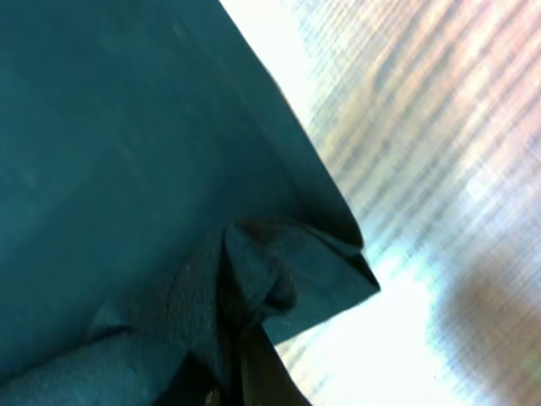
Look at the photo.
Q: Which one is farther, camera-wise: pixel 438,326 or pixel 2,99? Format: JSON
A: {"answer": "pixel 438,326"}
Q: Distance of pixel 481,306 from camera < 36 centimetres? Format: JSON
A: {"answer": true}
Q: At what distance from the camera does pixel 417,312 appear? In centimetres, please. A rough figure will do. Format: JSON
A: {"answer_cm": 20}
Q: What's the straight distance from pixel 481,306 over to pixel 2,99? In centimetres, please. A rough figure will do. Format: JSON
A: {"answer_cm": 26}
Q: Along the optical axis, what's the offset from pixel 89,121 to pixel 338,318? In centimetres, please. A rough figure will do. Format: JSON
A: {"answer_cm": 4}
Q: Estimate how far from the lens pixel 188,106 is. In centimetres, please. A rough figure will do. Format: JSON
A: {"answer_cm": 17}
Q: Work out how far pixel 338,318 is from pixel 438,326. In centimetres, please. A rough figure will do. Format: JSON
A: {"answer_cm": 5}
